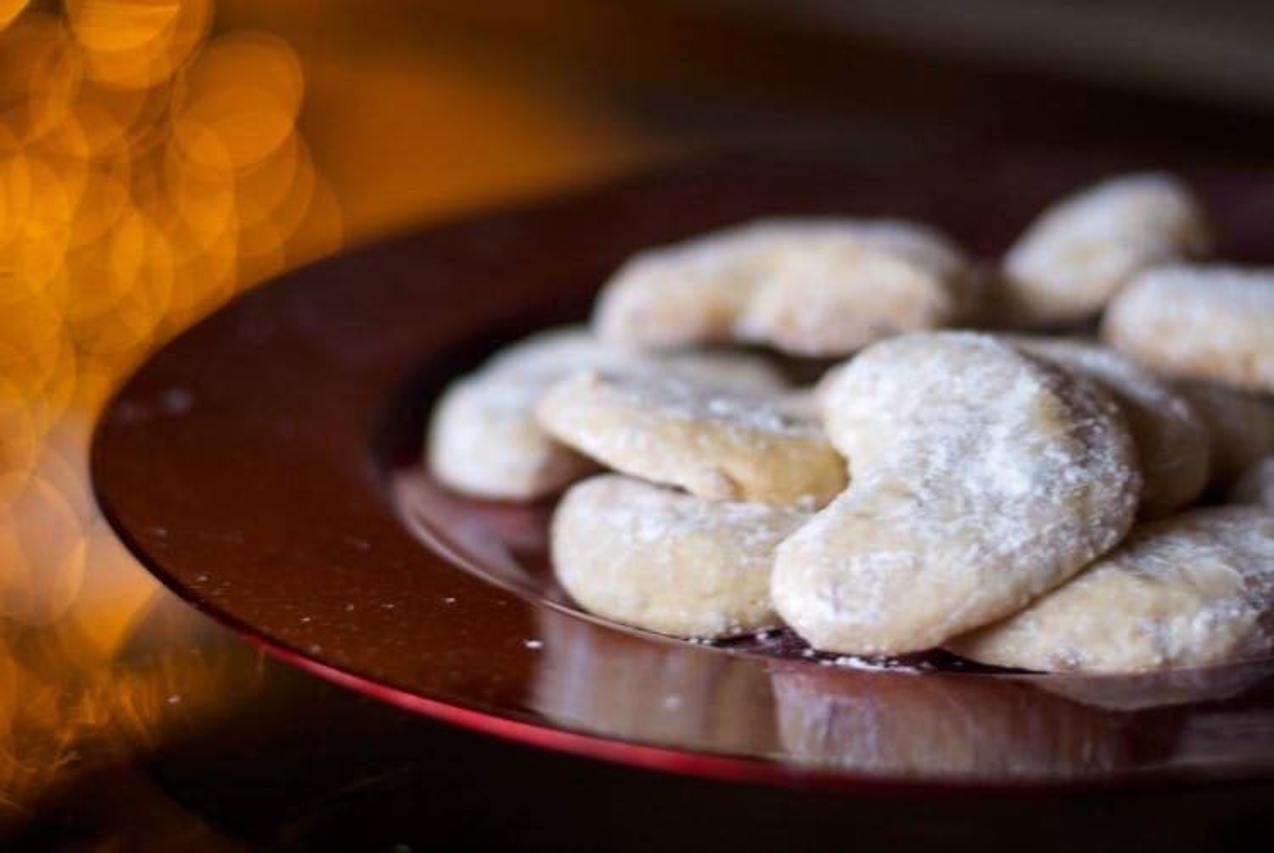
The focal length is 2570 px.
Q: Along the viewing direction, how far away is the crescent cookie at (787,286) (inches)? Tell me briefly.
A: The depth of the crescent cookie at (787,286) is 16.8 in.
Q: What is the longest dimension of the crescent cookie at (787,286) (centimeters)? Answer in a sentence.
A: Based on the photo, the length of the crescent cookie at (787,286) is estimated at 6.2 cm.
